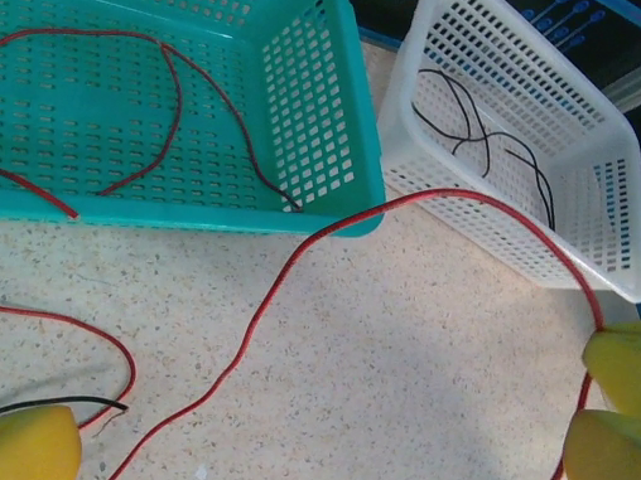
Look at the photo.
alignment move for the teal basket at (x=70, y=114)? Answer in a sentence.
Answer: Relative to where the gripper currently aims, the teal basket lies 18.0 centimeters to the left and 0.4 centimeters up.
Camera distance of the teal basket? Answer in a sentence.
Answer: The teal basket has a depth from the camera of 34.9 centimeters.
